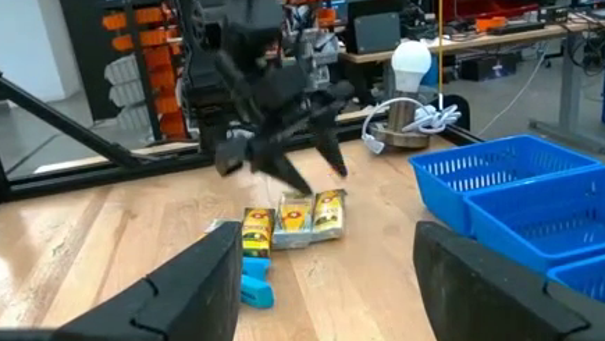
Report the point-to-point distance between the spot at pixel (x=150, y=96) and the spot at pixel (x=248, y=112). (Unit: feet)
6.9 feet.
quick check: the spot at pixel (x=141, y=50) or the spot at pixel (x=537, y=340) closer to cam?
The spot at pixel (x=537, y=340).
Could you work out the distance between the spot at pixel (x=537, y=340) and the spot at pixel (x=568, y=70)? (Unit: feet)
11.0 feet.
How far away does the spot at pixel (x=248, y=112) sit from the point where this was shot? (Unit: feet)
1.7 feet.
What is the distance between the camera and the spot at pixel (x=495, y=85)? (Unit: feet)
13.1 feet.
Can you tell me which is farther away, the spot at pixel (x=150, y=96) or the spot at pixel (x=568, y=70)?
The spot at pixel (x=568, y=70).
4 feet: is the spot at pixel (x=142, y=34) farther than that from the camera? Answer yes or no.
Yes.
